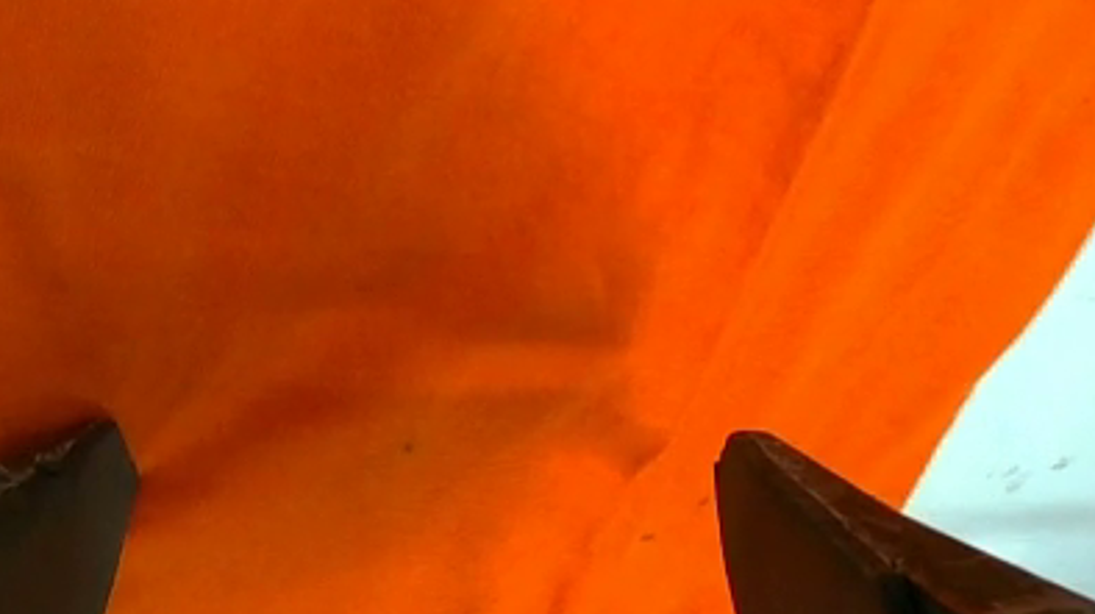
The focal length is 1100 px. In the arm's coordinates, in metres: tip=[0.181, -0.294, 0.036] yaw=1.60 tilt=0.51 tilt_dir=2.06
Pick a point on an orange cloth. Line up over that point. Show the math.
Orange cloth: at (521, 73)
Spot straight below the gripper: (373, 385)
Offset right in the image ≈ 0.022 m
Offset up in the image ≈ 0.045 m
Image right, in the arm's axes = (cos(yaw), sin(yaw)) = (cos(1.60), sin(1.60)) = (-0.029, 1.000)
Image up, in the arm's axes = (-sin(yaw), cos(yaw)) = (-1.000, -0.029)
Move = offset right × image right + offset up × image up = 0.022 × (-0.029, 1.000) + 0.045 × (-1.000, -0.029) = (-0.046, 0.021) m
New position = tip + move = (0.181, -0.294) + (-0.046, 0.021) = (0.135, -0.273) m
Length of the move = √((-0.046)² + 0.021²) = 0.051 m
Lined up to begin with (within 0.02 m)? 0.051 ≥ 0.02, so no
